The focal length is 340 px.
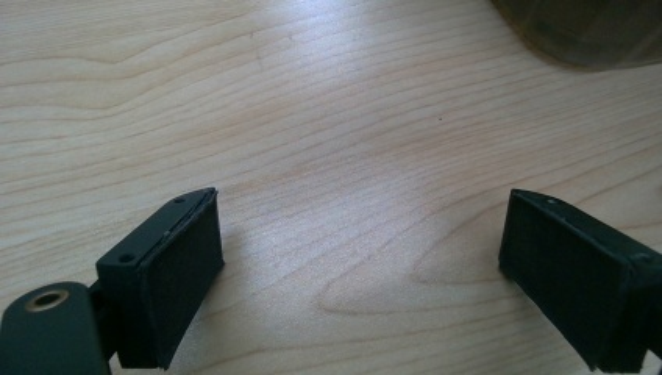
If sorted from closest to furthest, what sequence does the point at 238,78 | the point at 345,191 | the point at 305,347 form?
the point at 305,347 < the point at 345,191 < the point at 238,78

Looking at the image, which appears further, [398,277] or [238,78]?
[238,78]

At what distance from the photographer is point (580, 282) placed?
2.57 inches

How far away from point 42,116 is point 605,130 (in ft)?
0.683

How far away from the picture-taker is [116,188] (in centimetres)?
11.1

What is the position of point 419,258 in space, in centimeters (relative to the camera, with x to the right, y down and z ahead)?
(2.7, 2.1, 10.0)

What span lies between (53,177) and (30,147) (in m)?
0.018

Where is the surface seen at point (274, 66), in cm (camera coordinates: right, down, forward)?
(-2.3, -4.9, 13.8)

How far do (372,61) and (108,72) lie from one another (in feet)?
0.353

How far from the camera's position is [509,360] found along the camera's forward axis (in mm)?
87

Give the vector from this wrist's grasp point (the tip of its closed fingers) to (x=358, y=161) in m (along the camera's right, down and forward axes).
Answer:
(-0.001, -0.015, 0.004)

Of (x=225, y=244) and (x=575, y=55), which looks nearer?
(x=225, y=244)

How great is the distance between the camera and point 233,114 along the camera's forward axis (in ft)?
0.413

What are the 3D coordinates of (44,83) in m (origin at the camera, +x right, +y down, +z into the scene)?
(-0.113, -0.041, 0.133)

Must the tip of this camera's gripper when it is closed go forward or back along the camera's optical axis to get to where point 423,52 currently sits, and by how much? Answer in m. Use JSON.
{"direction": "forward", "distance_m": 0.030}

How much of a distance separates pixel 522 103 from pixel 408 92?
0.143ft

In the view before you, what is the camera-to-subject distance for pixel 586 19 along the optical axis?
0.135 meters

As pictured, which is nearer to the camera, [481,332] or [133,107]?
[481,332]

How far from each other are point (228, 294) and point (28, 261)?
6.1 cm

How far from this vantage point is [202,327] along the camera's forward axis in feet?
0.298

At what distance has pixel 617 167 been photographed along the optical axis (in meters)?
0.115

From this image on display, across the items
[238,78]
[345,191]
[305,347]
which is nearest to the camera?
[305,347]

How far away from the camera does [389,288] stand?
0.315 ft

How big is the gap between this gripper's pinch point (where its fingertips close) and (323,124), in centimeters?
3.4

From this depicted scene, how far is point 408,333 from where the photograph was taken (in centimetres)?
9.0

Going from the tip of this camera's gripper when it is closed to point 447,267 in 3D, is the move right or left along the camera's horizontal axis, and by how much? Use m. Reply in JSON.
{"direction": "right", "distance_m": 0.024}
